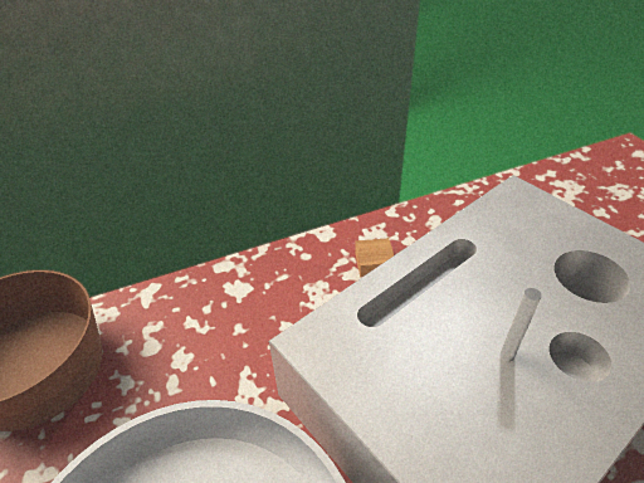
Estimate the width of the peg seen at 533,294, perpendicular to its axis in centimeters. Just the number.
0.6

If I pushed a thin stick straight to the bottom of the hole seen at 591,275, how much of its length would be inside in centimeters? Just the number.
2.9

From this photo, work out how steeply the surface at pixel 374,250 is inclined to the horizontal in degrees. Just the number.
0

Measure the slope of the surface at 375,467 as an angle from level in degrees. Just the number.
89

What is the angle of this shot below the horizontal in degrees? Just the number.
44

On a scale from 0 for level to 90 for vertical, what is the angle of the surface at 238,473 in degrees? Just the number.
0

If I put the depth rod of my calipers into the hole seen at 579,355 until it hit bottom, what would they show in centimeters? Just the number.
1.5

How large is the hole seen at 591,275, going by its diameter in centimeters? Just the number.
3.3

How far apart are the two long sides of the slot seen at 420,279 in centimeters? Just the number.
1.3

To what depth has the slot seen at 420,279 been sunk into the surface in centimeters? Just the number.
1.3

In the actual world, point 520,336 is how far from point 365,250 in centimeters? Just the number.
12.3

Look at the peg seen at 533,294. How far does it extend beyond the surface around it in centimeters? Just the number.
3.9

